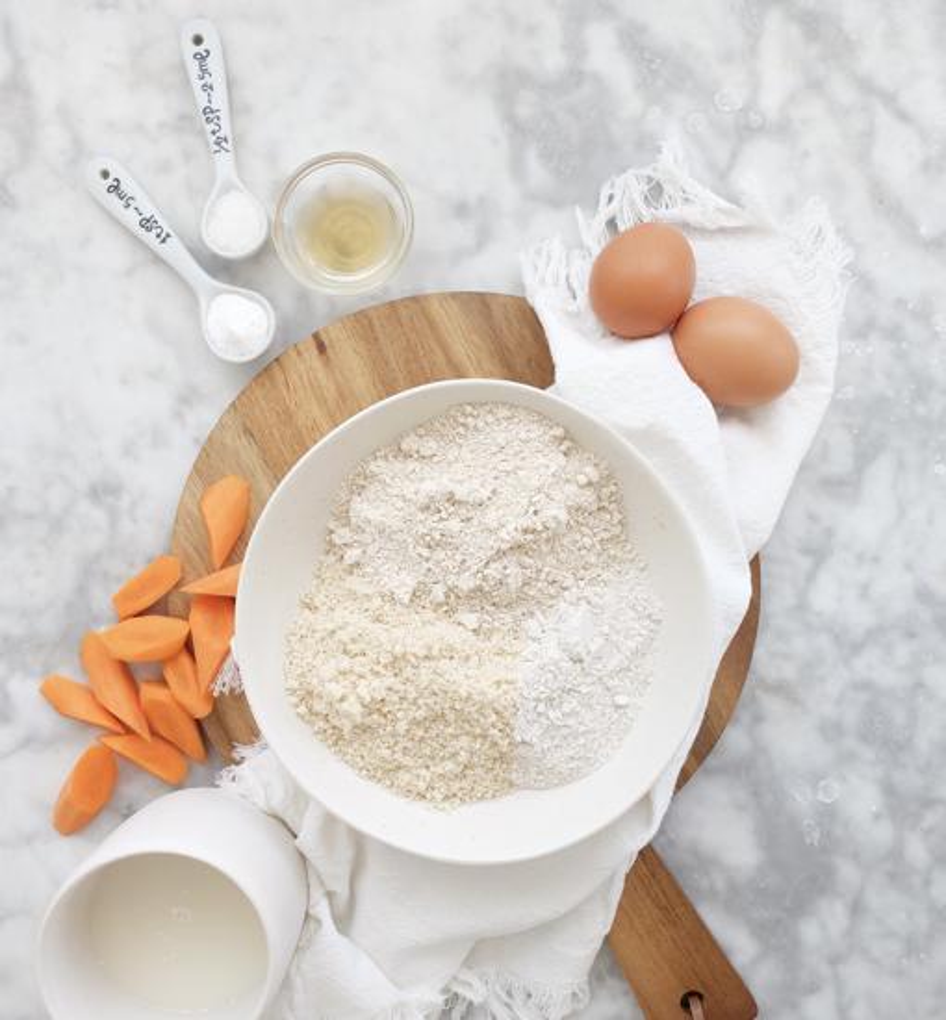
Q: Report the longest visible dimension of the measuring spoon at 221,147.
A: Probably 11.2 cm.
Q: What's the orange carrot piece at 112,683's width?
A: It measures about 1.9 cm.
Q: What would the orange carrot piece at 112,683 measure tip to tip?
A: I'd guess 5.3 cm.
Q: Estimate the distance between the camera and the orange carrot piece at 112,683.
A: 76.5 cm.
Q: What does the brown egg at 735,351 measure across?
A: Probably around 4.5 cm.
